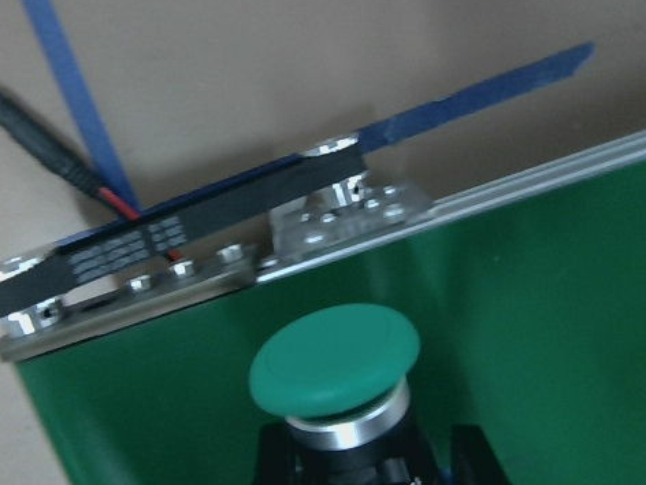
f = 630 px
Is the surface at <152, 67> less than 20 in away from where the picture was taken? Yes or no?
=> Yes
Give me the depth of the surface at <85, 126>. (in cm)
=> ~23.7 cm
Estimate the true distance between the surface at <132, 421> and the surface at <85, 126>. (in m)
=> ~0.112 m
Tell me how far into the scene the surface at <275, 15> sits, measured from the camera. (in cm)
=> ~23.0 cm
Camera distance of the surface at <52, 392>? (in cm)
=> ~18.8 cm
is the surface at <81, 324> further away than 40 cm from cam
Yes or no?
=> No
